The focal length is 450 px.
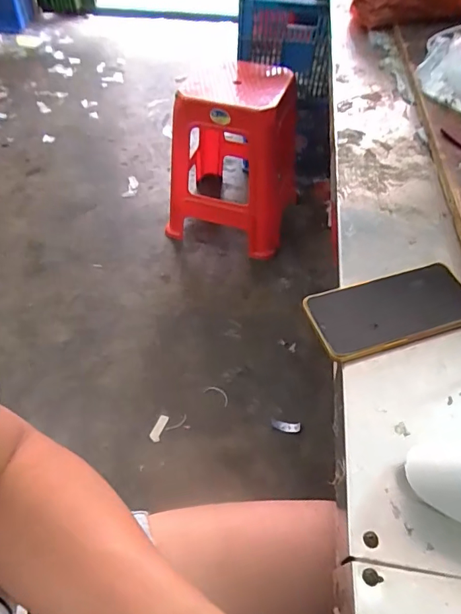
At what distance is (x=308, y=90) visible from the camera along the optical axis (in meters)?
1.530

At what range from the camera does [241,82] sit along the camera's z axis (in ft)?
4.127

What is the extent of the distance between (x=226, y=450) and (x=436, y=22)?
1011mm

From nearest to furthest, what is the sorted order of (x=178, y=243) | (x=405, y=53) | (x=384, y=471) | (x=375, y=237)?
1. (x=384, y=471)
2. (x=375, y=237)
3. (x=405, y=53)
4. (x=178, y=243)

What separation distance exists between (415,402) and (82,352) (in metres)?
1.063

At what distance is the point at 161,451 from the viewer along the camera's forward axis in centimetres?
111.0

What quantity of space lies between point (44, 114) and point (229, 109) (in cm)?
136.7

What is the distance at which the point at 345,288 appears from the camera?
45.6 cm

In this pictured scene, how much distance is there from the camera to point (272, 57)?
4.609 feet

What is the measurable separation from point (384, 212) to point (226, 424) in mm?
753

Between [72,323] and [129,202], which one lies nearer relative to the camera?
[72,323]

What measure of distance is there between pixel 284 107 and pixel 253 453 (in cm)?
92.8

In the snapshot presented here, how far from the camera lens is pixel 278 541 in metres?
0.423

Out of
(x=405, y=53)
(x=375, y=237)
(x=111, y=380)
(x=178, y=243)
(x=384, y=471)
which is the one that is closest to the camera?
(x=384, y=471)

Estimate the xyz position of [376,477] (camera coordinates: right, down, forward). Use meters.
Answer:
(0.111, 0.130, 0.342)

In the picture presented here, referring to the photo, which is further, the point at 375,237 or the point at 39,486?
the point at 375,237

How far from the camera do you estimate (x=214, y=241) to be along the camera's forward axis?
1.530m

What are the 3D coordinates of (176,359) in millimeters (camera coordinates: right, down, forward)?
(-150, 144, 1228)

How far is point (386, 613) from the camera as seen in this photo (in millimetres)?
284

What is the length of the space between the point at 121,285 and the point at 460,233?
1.086 metres

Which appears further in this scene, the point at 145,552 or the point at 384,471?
the point at 384,471

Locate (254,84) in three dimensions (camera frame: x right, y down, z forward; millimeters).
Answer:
(68, -628, 1253)

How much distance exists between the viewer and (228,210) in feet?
4.709
